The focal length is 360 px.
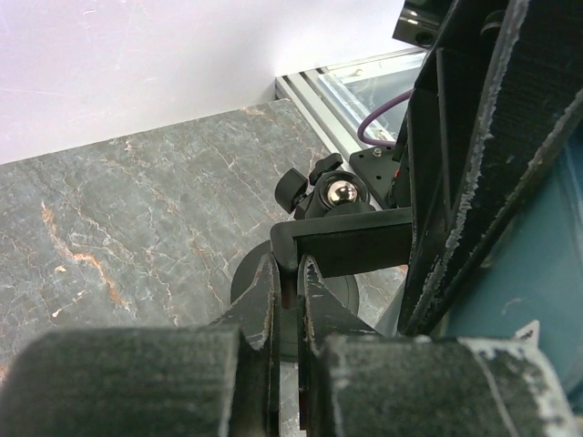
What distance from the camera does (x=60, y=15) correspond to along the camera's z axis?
392 millimetres

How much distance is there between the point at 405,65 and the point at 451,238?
23.72 inches

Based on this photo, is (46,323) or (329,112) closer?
(46,323)

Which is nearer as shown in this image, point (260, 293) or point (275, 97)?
point (260, 293)

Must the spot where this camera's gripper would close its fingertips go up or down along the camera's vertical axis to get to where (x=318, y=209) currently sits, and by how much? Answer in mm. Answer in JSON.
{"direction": "up", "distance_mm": 23}

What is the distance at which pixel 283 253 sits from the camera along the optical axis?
0.136 m

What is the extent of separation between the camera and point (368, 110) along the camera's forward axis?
0.515 m

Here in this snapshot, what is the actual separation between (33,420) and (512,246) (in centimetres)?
7.8

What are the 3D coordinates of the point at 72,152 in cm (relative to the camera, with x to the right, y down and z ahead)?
(-28.3, -8.5, 44.6)

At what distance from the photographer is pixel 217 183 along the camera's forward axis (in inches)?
16.46

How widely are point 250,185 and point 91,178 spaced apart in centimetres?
18.9

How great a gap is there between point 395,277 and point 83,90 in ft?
1.466

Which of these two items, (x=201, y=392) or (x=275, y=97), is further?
(x=275, y=97)

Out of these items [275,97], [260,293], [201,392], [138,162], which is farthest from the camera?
[275,97]

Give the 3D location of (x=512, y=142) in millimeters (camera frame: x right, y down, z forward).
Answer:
(39, -14, 64)

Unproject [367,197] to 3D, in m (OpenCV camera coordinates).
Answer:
(0.034, -0.011, 0.173)

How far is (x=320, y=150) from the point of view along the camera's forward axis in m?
0.459

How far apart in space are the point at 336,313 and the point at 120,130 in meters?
0.523

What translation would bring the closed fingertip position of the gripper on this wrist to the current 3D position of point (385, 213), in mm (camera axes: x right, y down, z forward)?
(39, -21, 2)

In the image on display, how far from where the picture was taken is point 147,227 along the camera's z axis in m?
0.376

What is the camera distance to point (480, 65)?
9.3 centimetres

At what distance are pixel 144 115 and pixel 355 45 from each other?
350 millimetres

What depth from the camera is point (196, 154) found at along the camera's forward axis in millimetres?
449

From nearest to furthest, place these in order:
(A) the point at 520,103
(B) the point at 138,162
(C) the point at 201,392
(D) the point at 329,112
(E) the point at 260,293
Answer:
(C) the point at 201,392 → (A) the point at 520,103 → (E) the point at 260,293 → (B) the point at 138,162 → (D) the point at 329,112

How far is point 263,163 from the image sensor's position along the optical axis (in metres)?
0.441

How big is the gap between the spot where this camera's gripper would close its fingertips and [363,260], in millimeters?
32

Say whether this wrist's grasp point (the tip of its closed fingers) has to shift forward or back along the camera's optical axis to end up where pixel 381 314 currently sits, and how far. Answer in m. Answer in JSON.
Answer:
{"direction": "forward", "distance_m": 0.173}
